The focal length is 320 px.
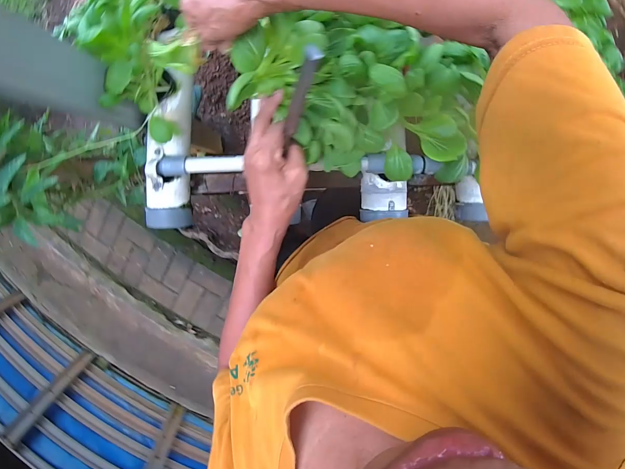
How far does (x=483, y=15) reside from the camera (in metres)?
0.152

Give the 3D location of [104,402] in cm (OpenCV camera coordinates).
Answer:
(-105.0, 89.4, 120.5)

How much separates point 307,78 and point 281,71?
0.134m

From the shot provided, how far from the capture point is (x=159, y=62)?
299 mm

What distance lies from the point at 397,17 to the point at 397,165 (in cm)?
24.5

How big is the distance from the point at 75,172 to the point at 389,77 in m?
0.481

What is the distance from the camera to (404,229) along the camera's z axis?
261mm

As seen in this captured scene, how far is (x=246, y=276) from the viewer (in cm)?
36.6

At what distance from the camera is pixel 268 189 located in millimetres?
338

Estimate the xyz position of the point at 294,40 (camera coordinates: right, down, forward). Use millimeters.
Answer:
(-21, -228, 324)

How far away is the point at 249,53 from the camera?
0.296 m

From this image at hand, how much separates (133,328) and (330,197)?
137.7 centimetres

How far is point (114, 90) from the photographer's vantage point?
324 mm

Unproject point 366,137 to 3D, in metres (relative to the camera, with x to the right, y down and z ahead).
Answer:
(0.070, -0.125, 0.393)

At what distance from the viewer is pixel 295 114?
1.021 ft

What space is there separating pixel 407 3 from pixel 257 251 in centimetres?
29.1

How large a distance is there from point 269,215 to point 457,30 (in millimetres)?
265

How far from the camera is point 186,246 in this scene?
1.483 m
